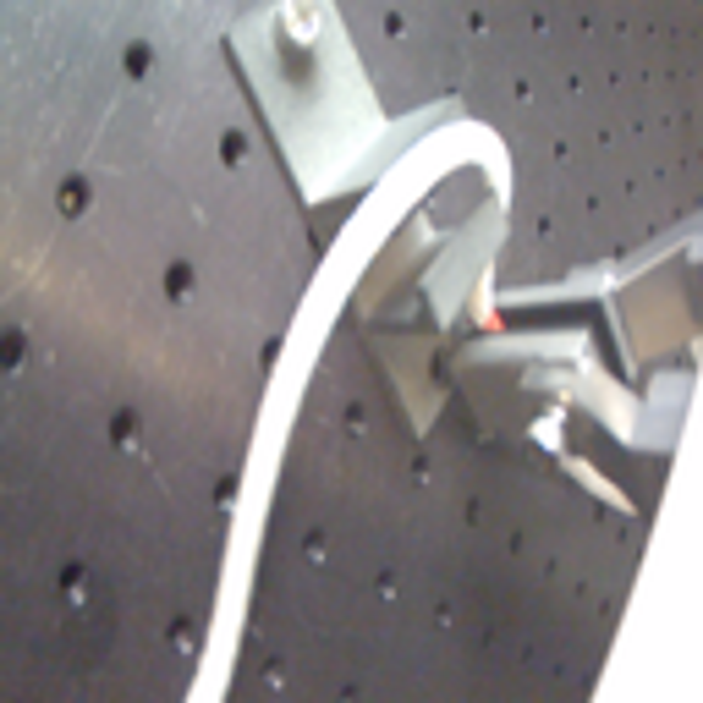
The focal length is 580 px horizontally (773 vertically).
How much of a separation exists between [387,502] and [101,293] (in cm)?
7.6

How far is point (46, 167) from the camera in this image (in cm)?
9.0

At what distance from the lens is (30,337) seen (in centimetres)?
8.9

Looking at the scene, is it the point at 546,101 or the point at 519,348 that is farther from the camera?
the point at 546,101

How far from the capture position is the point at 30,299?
89 mm

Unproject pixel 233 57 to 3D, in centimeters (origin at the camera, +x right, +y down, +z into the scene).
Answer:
(-2.5, -4.6, 11.0)

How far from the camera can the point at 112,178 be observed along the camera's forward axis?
0.10m

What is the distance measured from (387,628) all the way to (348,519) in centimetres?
2.7

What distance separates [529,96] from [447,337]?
7.3 cm

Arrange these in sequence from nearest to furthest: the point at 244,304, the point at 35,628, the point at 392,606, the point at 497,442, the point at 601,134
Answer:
the point at 35,628 < the point at 244,304 < the point at 392,606 < the point at 497,442 < the point at 601,134

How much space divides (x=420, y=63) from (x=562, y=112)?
0.07 m

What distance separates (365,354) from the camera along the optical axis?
0.13 metres

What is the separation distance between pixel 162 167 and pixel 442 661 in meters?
0.12

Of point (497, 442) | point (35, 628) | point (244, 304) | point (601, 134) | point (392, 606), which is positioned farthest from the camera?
point (601, 134)

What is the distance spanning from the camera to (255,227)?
11.6 centimetres

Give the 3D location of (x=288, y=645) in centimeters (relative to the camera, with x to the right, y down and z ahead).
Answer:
(-1.5, 4.9, 12.2)

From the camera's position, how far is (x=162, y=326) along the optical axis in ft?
0.34

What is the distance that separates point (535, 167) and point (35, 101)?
143mm

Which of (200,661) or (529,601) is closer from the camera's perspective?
(200,661)

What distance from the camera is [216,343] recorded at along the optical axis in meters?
0.11

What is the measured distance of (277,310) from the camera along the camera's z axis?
12.0cm

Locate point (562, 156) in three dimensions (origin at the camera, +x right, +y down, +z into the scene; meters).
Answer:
(0.071, -0.052, 0.187)

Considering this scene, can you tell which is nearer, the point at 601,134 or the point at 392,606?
the point at 392,606
